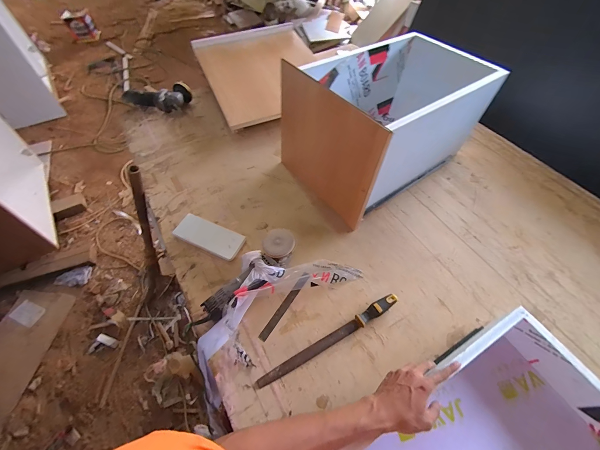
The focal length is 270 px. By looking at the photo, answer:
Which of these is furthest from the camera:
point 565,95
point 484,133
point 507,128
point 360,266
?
point 507,128

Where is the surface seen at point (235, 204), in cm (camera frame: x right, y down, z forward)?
(-20.4, -6.3, 85.5)

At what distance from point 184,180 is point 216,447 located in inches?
29.95

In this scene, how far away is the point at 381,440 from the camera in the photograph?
0.518 metres

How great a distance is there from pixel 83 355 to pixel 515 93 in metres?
2.705

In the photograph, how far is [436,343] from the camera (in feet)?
2.057

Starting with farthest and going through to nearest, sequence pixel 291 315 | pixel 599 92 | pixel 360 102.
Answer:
pixel 599 92
pixel 360 102
pixel 291 315

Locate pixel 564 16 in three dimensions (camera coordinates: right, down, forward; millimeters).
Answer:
(1214, -955, 1246)

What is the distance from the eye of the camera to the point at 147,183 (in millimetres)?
898

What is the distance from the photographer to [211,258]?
0.744 m

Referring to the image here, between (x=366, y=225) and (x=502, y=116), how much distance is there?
144.4 cm

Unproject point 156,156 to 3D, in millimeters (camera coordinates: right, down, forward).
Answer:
(-515, -245, 974)

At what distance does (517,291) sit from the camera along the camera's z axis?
2.295ft

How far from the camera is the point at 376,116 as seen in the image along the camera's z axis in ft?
3.493

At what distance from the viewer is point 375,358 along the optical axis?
607 millimetres

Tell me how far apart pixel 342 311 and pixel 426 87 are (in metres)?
0.916

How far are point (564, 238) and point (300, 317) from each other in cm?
79.2

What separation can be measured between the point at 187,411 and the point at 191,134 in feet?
4.161

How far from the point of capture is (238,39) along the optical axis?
1243 mm

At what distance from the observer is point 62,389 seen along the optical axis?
137.1 cm

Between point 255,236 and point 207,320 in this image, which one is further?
point 255,236

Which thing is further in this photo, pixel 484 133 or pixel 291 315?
pixel 484 133
